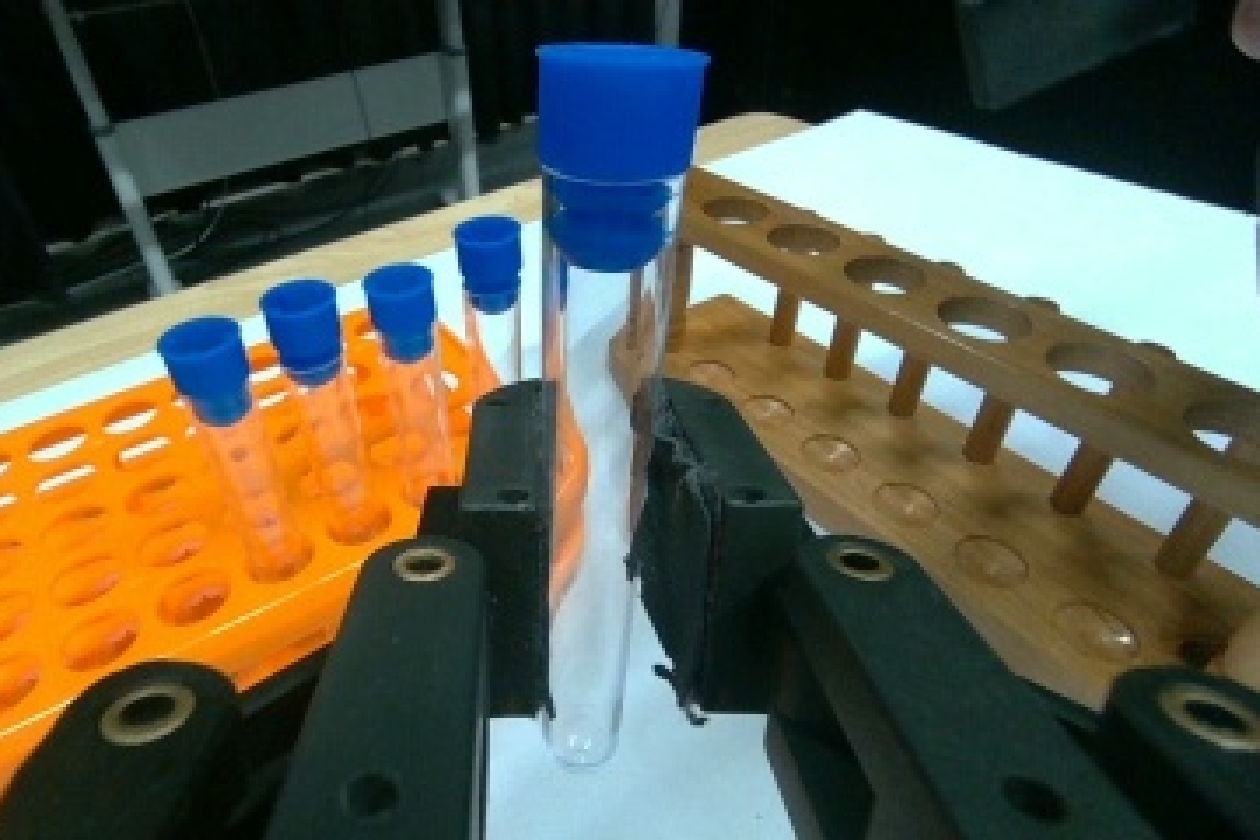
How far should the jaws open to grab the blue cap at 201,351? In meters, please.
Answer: about 0.014 m
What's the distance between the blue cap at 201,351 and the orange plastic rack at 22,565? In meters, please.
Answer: about 0.101 m
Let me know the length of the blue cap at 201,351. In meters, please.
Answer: about 0.022 m
